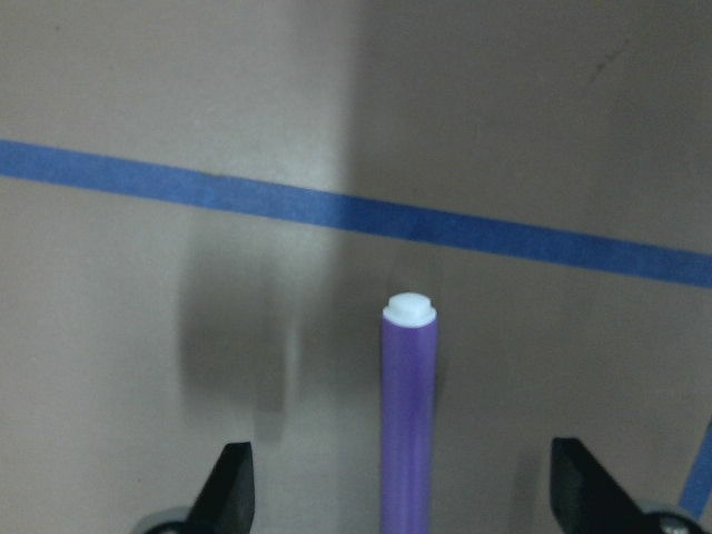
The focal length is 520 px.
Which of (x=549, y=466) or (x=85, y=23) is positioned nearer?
(x=85, y=23)

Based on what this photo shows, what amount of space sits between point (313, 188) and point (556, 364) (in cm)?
9.2

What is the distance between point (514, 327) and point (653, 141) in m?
0.065

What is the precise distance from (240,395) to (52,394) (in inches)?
2.29

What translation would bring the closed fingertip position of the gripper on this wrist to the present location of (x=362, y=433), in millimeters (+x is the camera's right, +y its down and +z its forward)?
(-11, -5, 6)

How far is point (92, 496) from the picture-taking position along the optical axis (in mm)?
171

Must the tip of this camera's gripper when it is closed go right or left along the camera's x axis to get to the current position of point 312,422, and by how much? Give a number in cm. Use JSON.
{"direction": "left", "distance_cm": 2.7}

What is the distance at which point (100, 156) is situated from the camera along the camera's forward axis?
140 millimetres

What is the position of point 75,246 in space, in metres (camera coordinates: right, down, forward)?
(-0.081, -0.006, 0.147)

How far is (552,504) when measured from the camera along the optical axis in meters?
0.147

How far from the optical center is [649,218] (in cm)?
14.8

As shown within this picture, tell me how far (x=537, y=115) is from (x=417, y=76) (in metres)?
0.034

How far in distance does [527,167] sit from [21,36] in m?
0.138

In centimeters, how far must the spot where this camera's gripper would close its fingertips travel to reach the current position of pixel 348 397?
2.3

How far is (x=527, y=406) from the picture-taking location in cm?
16.4

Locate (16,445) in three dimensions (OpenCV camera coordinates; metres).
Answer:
(-0.110, 0.057, 0.165)

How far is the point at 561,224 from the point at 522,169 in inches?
0.79

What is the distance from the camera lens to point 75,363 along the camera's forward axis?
6.19 inches

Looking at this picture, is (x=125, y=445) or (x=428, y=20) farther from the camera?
(x=125, y=445)

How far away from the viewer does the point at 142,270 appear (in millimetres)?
150

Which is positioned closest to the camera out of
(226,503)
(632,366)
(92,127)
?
(226,503)

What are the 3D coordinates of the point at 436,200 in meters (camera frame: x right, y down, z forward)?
(0.022, -0.019, 0.145)

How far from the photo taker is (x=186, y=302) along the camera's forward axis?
0.500 feet

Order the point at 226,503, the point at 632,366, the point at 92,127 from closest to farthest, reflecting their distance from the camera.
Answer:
the point at 226,503 → the point at 92,127 → the point at 632,366

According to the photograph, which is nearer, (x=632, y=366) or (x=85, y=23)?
(x=85, y=23)

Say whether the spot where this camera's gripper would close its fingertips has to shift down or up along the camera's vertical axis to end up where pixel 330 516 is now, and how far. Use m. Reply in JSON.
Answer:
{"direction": "down", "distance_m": 0.027}

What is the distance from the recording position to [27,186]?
14.2 centimetres
